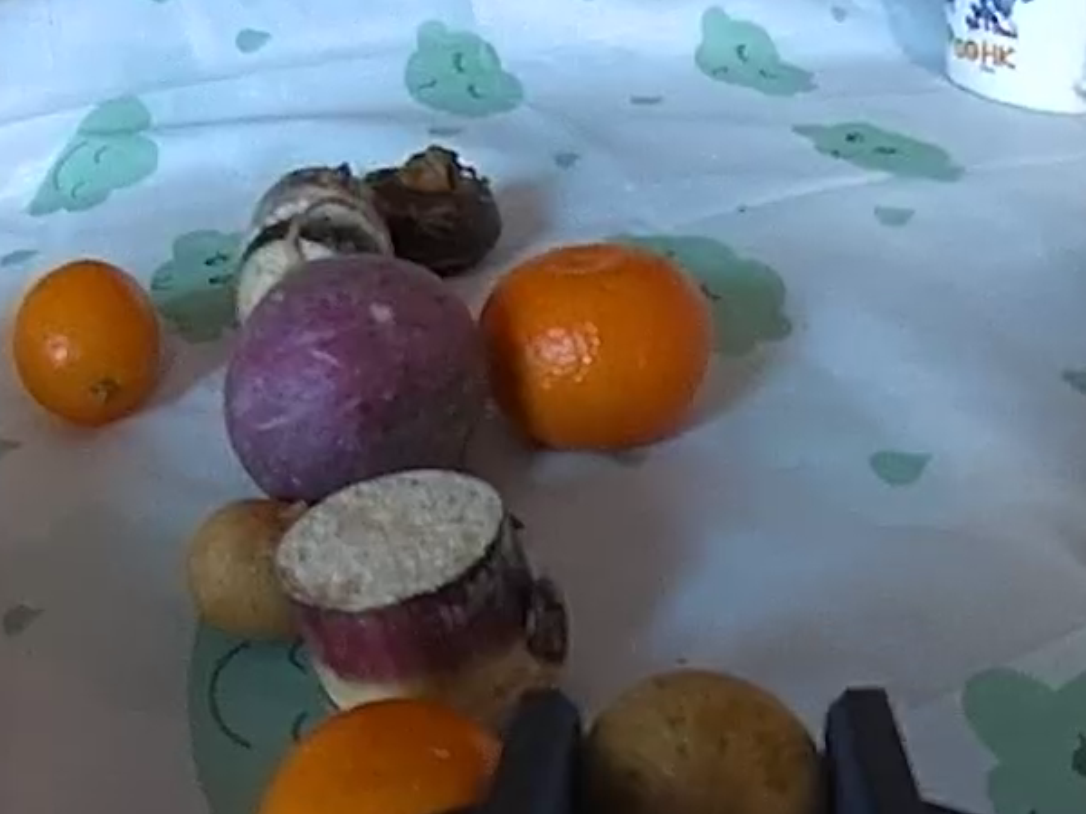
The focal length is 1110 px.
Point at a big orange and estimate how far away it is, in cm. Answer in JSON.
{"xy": [84, 339], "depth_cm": 21.7}
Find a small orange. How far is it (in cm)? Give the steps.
Pixel: (598, 339)
Opposite edges: (595, 243), (595, 449)
Span in pixels = 449 − 243 = 206 px
True span ≈ 4.2 cm
Depth = focal length × true span / span in pixels = 1110 × 4.2 / 206 = 22.6 cm
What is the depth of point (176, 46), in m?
0.38
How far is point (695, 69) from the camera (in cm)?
44.2
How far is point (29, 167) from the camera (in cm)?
34.4
